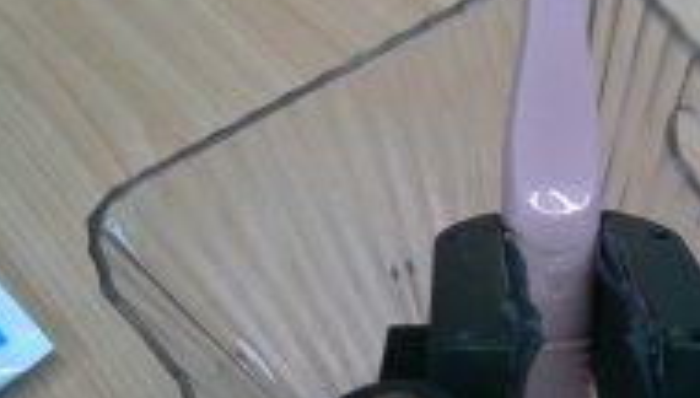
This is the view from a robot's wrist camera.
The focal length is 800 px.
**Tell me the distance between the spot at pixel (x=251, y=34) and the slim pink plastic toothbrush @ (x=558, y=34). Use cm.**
20.0 centimeters

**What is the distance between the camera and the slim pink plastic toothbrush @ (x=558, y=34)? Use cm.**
10.1 centimeters

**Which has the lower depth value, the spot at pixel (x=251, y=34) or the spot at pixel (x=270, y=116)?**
The spot at pixel (x=270, y=116)

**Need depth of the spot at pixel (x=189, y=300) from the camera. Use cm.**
14.1 centimeters

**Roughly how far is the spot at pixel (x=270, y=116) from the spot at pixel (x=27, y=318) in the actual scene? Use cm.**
14.2 centimeters

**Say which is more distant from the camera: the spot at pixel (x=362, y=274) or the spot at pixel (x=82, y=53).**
The spot at pixel (x=82, y=53)

